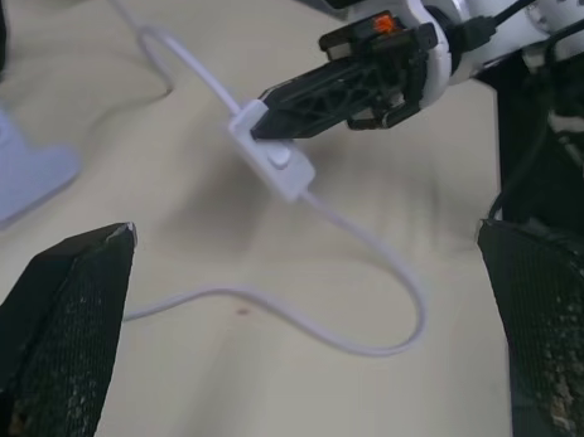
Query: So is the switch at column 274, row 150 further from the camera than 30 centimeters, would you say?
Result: nope
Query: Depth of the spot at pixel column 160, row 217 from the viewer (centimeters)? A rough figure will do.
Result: The depth is 30 centimeters.
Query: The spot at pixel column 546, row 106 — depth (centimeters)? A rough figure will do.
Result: 34 centimeters or so.
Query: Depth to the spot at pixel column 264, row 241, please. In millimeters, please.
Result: Roughly 312 millimeters.
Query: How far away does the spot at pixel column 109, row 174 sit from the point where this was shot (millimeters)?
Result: Roughly 306 millimeters from the viewpoint.
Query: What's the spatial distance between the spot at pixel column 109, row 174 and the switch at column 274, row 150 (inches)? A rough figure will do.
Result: About 5 inches.
